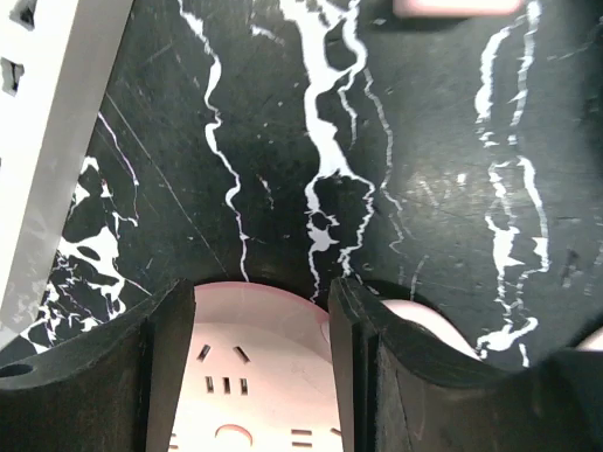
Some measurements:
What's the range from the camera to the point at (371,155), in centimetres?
The point at (371,155) sits about 15.7 cm away.
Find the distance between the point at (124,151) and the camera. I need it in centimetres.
16.4 cm or so.
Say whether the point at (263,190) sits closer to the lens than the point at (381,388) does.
no
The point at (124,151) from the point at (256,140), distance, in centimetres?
My estimate is 4.9 cm.
